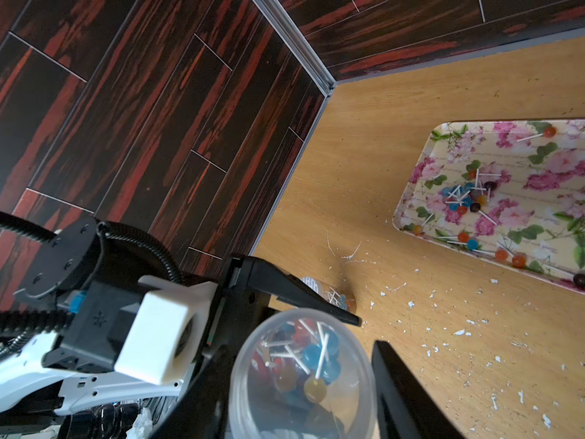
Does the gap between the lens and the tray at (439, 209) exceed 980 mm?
Nope

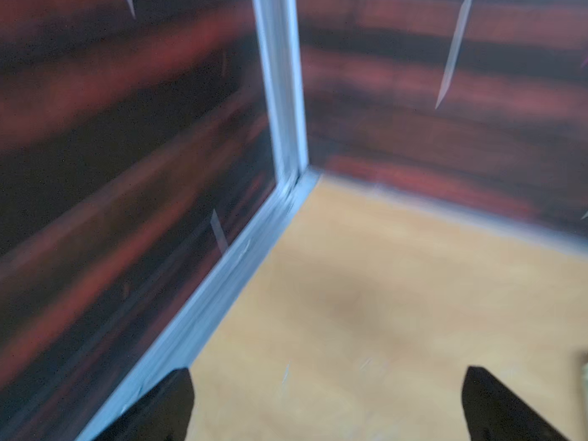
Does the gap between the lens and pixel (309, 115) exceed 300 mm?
Yep

